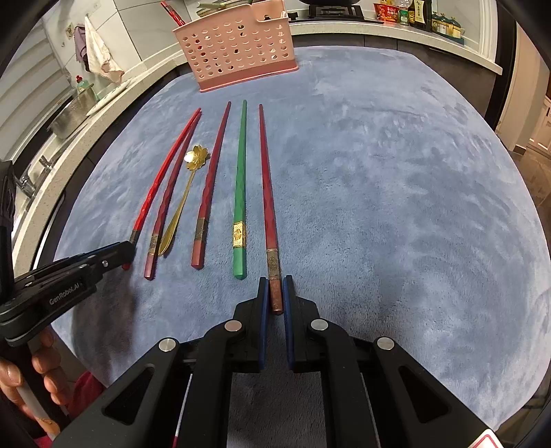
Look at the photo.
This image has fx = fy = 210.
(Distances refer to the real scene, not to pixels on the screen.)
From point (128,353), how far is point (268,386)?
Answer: about 11.8 cm
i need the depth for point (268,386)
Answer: about 9.7 cm
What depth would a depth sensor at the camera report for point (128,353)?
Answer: about 12.0 cm
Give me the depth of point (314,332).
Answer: about 7.1 cm
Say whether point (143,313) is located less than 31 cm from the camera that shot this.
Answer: yes
